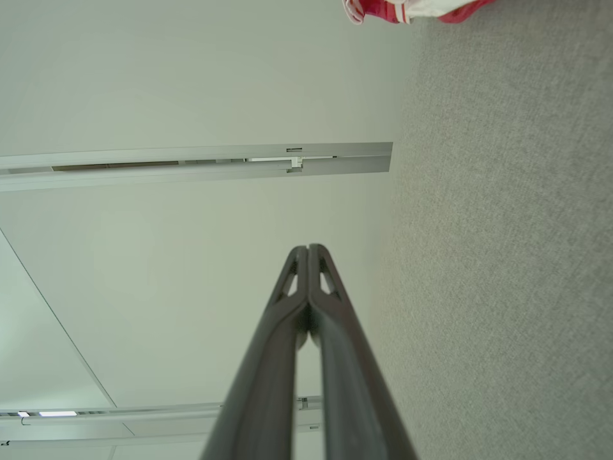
What's the z-distance of the surface at (401, 200) from the camera?
[A] 36.6 centimeters [B] 78.7 centimeters
Answer: A
distance from camera to the surface at (254, 93)?
[A] 63.6 centimeters [B] 102.5 centimeters [C] 39.5 centimeters
Answer: A
Give me the range from the camera to the surface at (121, 144).
[A] 118.5 centimeters [B] 67.5 centimeters
Answer: B
Which is further into the scene, the surface at (87, 137) or the surface at (532, 129)?
[A] the surface at (87, 137) [B] the surface at (532, 129)
Answer: A
From this vantage point, how far off is the surface at (516, 115)?
[A] 36.4 centimeters [B] 17.8 centimeters
Answer: B
How distant is the surface at (401, 200) from the surface at (121, 144)?
[A] 116.3 centimeters [B] 62.1 centimeters
Answer: B
Depth reading at the surface at (82, 350)?
[A] 104.8 centimeters [B] 26.6 centimeters [C] 42.0 centimeters [D] 66.4 centimeters
Answer: A
